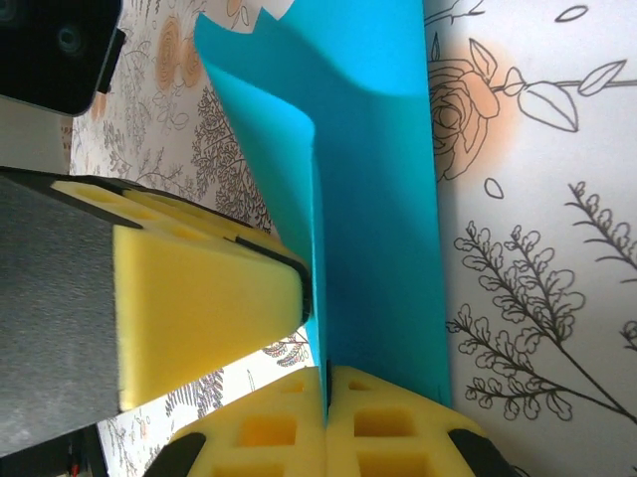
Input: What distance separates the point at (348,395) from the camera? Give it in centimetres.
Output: Maybe 7.5 centimetres.
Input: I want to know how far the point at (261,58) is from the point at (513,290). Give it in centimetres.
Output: It's about 11.0 centimetres.
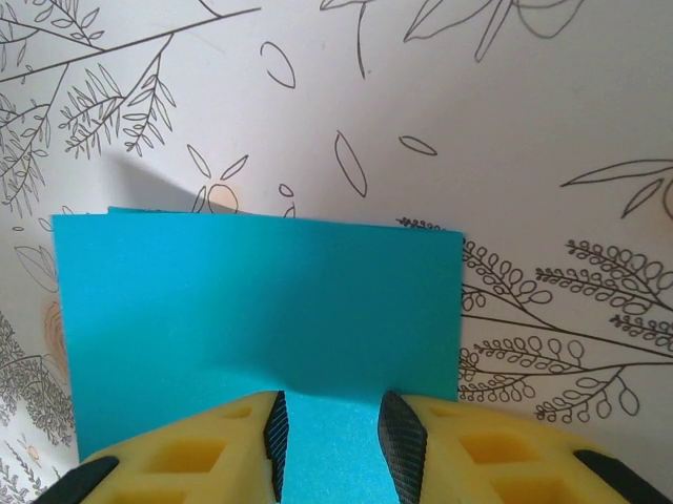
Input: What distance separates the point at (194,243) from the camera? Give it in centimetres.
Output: Maybe 10.2 centimetres.
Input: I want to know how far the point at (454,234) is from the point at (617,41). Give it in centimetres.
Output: It's about 3.6 centimetres.
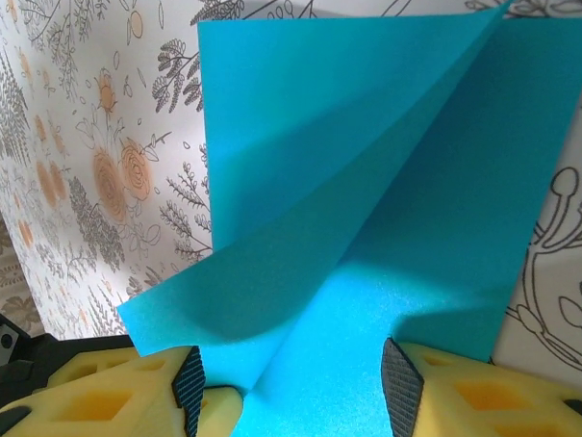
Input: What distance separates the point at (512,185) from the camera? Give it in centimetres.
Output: Maybe 6.5 centimetres.
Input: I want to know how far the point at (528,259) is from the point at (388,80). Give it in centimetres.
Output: It's about 4.2 centimetres.
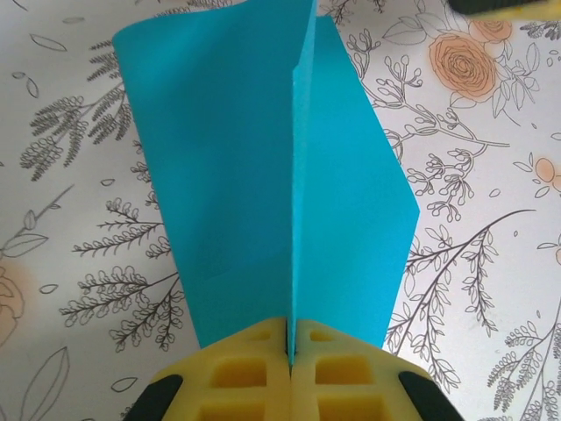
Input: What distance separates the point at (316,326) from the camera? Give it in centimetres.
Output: Maybe 8.4 centimetres.
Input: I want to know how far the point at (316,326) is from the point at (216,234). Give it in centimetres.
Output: It's about 5.1 centimetres.
